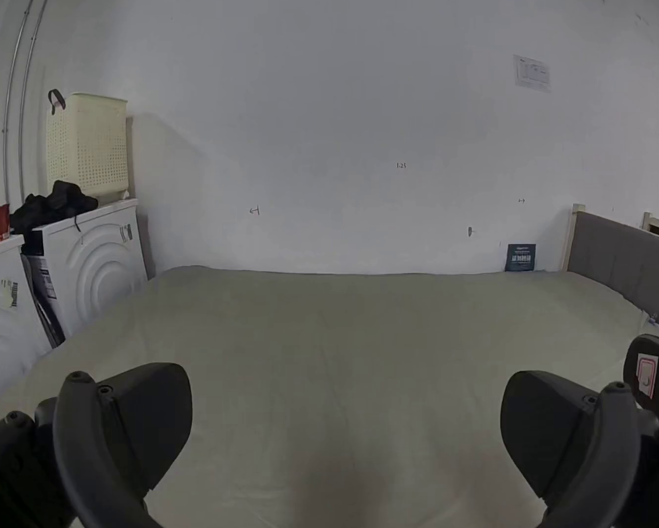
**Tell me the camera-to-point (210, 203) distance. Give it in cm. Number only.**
121.4

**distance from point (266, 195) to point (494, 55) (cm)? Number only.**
123.8

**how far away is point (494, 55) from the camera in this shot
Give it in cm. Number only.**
86.9

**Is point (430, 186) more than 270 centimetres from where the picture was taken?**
No.

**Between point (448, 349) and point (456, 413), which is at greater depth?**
point (448, 349)

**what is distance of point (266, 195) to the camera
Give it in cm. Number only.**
118.1

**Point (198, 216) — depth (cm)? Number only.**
124.1

